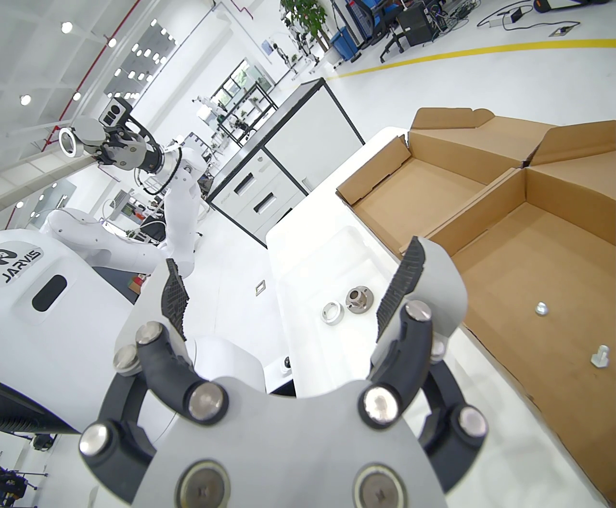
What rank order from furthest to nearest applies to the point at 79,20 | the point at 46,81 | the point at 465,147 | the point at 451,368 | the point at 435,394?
1. the point at 46,81
2. the point at 79,20
3. the point at 465,147
4. the point at 451,368
5. the point at 435,394

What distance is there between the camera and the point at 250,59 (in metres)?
4.947

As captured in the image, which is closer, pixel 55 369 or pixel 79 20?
pixel 55 369

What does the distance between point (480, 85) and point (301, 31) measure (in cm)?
455.6

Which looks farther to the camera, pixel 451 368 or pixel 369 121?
pixel 369 121

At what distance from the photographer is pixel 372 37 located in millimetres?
3724

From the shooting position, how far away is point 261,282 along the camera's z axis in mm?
2110

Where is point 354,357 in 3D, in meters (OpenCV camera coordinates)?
(0.101, 0.188, 0.387)

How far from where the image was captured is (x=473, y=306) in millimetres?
309

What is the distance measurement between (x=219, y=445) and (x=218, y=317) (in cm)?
250.3

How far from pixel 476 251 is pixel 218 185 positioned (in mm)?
995

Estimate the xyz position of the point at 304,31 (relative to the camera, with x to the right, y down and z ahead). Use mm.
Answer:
(209, -4313, 4426)

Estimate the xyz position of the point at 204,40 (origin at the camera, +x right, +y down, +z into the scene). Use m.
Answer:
(-1.876, -4.338, 4.656)

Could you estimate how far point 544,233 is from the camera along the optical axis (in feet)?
0.976

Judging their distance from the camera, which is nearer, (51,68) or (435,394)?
(435,394)

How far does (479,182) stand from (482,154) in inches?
2.26

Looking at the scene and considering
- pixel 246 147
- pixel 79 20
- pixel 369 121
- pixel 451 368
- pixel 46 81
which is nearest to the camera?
pixel 451 368

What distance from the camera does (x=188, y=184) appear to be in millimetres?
576

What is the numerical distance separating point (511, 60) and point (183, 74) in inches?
226.31

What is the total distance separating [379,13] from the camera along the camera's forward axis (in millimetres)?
3013

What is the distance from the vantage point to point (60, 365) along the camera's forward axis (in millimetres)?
304

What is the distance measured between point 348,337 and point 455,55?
2.948 meters

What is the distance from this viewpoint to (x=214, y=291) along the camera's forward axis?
278.4cm
